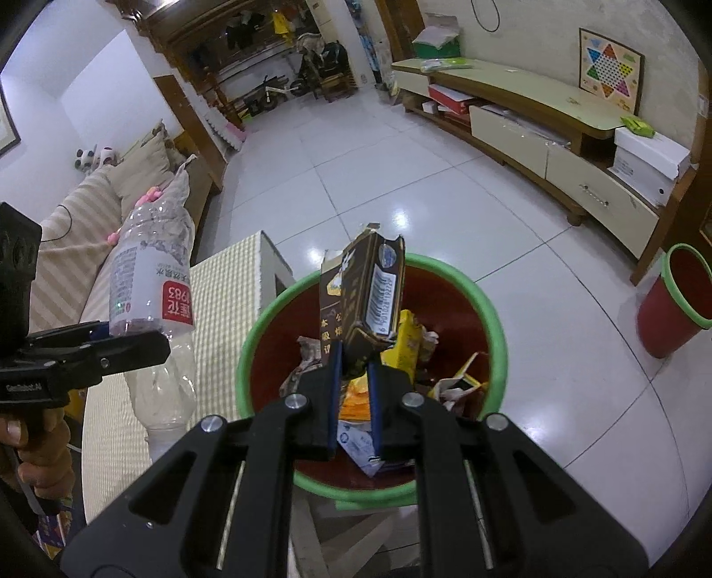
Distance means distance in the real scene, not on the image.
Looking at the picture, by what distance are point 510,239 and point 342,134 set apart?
1.484 metres

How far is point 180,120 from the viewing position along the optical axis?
1.512 metres

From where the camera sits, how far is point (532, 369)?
55.9cm

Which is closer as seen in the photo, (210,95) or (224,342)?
(224,342)

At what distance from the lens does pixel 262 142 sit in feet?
7.907

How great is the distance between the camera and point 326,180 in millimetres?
1416

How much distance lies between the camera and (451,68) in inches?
40.45

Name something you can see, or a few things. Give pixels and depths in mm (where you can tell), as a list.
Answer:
- long low TV cabinet (534, 116): 687 mm
- green-rimmed red bin (485, 294)
- brown cigarette box (365, 294): 115 mm
- sofa (89, 214)

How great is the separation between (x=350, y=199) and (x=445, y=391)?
111.5 cm

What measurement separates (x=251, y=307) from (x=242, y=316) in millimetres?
18

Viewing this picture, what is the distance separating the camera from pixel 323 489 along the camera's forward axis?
0.540ft

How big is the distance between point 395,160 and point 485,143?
18.85 inches

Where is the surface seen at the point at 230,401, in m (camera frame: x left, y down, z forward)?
(0.141, 0.138, 0.265)

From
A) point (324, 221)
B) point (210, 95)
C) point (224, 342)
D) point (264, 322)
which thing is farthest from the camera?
point (210, 95)

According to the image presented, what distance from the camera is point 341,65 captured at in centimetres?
229.6

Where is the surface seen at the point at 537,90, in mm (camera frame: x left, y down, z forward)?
(-692, -716, 672)

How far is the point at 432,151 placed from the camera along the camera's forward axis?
4.269 feet

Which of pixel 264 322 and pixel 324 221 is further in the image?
pixel 324 221
